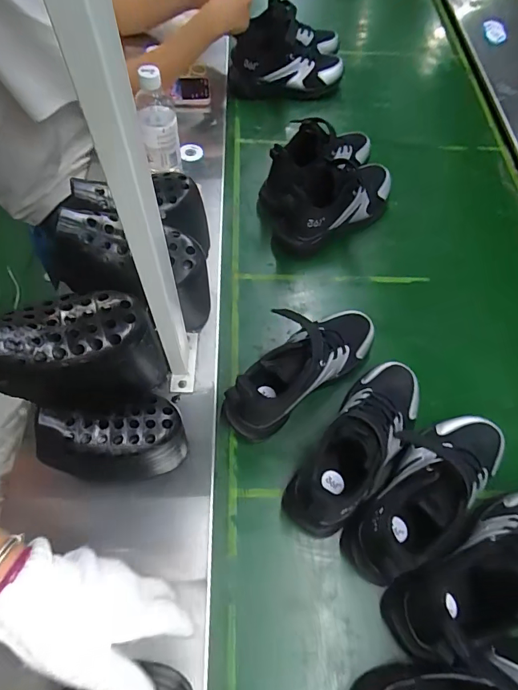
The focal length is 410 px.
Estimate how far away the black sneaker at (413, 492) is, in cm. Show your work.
Edges: (484, 419), (370, 583)
True size across the view ~ 23.1 cm
Size in pixels = sqrt((484 - 370)**2 + (583 - 419)**2) = 200 px
Depth = focal length * true size / size in pixels = 410 * 23.1 / 200 = 47.4 cm
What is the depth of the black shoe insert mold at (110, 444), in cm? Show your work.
Edges: (35, 448), (186, 433)
True size across the view ~ 16.0 cm
Size in pixels = sqrt((186 - 35)**2 + (448 - 433)**2) = 152 px
Depth = focal length * true size / size in pixels = 410 * 16.0 / 152 = 43.2 cm
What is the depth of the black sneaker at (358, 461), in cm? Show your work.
Edges: (410, 369), (302, 530)
True size across the view ~ 22.9 cm
Size in pixels = sqrt((410 - 302)**2 + (530 - 369)**2) = 194 px
Depth = focal length * true size / size in pixels = 410 * 22.9 / 194 = 48.4 cm
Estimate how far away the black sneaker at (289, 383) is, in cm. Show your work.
Edges: (226, 421), (361, 312)
True size across the view ~ 22.6 cm
Size in pixels = sqrt((361 - 226)**2 + (421 - 312)**2) = 174 px
Depth = focal length * true size / size in pixels = 410 * 22.6 / 174 = 53.3 cm
